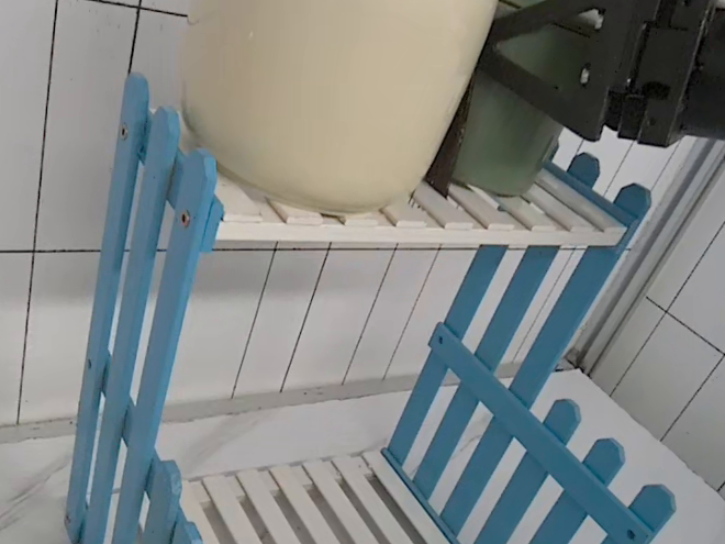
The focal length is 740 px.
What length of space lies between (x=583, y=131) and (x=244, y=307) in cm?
34.4

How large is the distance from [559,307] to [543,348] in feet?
0.093

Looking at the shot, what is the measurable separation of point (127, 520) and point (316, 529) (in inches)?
8.01

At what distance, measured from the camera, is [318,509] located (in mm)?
568

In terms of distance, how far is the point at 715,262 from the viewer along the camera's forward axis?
90.3cm

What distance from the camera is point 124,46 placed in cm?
47.4

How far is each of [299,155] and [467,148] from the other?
0.134m

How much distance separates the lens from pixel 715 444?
0.900 meters

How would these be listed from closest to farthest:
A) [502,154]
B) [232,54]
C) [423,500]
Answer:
[232,54], [502,154], [423,500]

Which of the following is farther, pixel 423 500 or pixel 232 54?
pixel 423 500

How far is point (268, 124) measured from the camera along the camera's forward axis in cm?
31.1

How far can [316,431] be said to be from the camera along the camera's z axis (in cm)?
65.8

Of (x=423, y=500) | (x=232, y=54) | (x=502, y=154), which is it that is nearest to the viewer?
(x=232, y=54)

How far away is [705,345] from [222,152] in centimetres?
73.7

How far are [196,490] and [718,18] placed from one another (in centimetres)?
39.7

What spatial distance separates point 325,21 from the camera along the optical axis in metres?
0.292

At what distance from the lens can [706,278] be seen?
35.82 inches

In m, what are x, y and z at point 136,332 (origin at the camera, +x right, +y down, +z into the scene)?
(-0.112, 0.028, 0.352)

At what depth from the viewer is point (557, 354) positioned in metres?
0.511

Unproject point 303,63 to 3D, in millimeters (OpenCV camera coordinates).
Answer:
(-25, -73, 299)

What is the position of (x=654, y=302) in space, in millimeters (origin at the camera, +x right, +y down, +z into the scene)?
(325, 43, 950)
